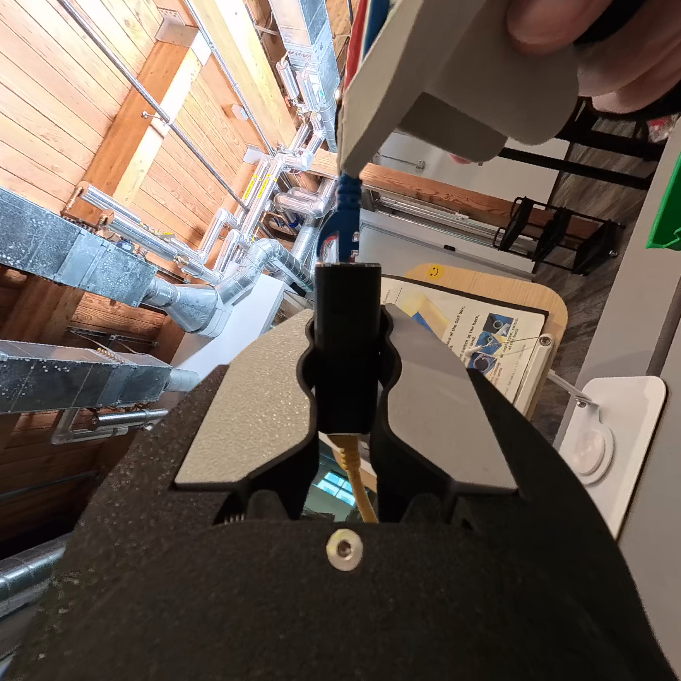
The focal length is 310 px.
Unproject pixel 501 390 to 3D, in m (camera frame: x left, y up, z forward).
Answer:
(-0.199, -0.061, 0.379)

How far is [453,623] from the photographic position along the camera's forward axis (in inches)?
1.69

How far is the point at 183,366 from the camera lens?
313.7 cm

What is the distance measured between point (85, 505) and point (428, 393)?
423.8 cm

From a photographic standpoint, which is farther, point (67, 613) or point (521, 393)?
point (521, 393)

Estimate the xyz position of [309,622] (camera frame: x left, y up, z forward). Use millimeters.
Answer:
(4, -38, 43)

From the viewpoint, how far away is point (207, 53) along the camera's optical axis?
2209mm

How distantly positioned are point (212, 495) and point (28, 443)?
3.52 meters

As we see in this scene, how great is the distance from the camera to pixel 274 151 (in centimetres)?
317.6

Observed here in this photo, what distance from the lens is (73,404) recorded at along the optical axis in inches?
76.76

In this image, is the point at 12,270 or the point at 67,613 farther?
the point at 12,270

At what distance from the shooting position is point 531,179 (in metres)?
4.63

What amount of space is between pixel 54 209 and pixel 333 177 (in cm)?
224.1

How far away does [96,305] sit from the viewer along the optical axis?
2565 millimetres

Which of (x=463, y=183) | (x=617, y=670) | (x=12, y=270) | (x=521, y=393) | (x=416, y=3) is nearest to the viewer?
(x=617, y=670)

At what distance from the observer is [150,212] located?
2.65 metres

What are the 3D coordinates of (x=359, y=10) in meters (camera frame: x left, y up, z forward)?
(-0.006, 0.101, 0.092)

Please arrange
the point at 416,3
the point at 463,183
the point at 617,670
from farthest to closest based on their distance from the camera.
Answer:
the point at 463,183 > the point at 416,3 > the point at 617,670

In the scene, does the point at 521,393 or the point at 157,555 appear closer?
the point at 157,555

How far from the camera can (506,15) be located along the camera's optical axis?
0.252 ft

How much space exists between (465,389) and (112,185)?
270.8cm

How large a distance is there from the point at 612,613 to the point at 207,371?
10.885 feet

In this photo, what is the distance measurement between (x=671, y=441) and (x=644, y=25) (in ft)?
1.29
